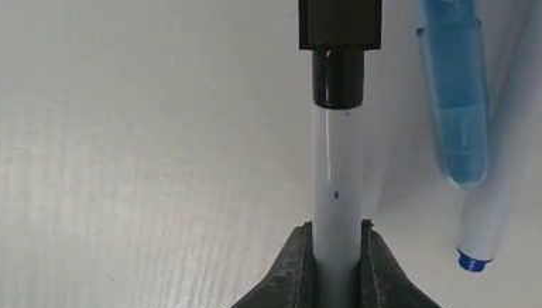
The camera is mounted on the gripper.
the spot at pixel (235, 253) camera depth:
0.168 meters
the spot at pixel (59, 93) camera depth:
0.159 meters
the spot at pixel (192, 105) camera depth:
0.153 meters
